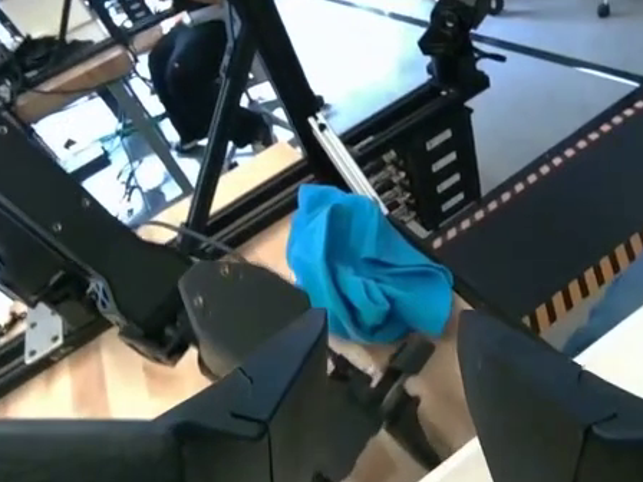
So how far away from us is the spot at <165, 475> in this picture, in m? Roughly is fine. 0.04 meters
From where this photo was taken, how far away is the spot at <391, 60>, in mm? 2581 millimeters
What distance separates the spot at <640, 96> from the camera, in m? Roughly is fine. 1.69 meters
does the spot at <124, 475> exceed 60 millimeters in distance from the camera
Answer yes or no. no
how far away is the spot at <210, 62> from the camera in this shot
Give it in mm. 1782 millimeters
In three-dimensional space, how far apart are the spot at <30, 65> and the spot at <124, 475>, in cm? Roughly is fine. 197 centimeters
